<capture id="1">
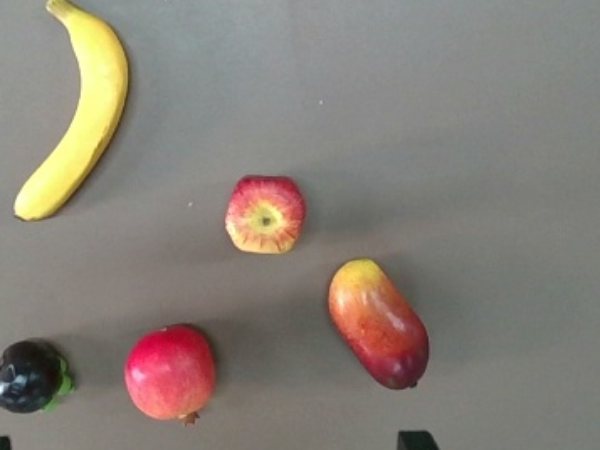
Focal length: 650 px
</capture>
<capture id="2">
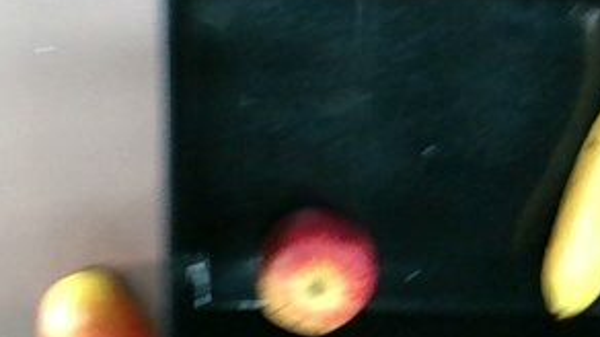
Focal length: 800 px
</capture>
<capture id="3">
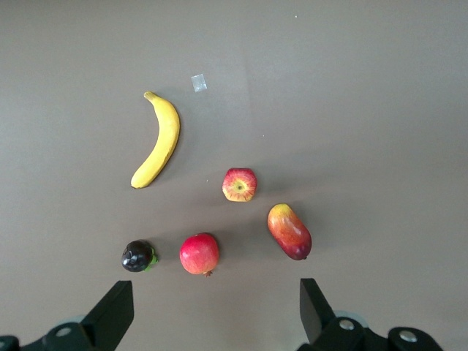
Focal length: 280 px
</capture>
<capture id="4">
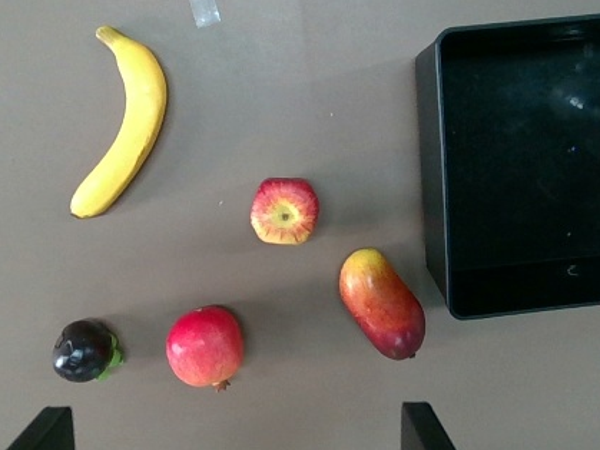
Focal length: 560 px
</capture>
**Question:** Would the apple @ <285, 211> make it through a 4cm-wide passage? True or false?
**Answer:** false

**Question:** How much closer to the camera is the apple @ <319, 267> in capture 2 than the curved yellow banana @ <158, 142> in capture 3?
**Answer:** 7.8cm

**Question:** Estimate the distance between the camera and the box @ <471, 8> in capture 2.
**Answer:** 47.3cm

